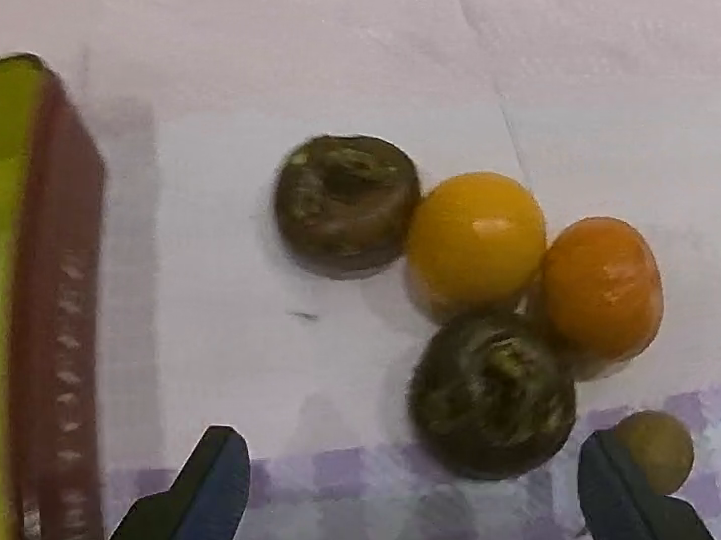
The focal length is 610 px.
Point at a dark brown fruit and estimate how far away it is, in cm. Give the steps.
Position in the image: (488, 395)
Opposite edges: (446, 326), (531, 467)
Apparent span = √((531 − 446)² + (467 − 326)²) = 165 px
Physical span ≈ 4.1 cm
Distance = focal length × physical span ÷ apparent span = 610 × 4.1 ÷ 165 = 15.2 cm
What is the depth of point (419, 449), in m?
0.156
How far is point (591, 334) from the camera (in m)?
0.148
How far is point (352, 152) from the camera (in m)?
0.165
